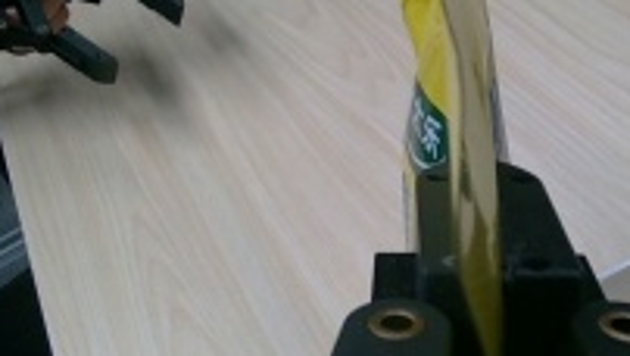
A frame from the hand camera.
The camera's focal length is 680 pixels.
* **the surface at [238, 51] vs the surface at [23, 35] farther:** surface at [238, 51]
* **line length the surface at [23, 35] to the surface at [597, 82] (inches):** 14.0
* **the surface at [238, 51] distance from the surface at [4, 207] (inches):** 47.8
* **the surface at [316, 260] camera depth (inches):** 14.9
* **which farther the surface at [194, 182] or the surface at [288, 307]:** surface at [194, 182]
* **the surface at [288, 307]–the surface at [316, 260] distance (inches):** 1.2
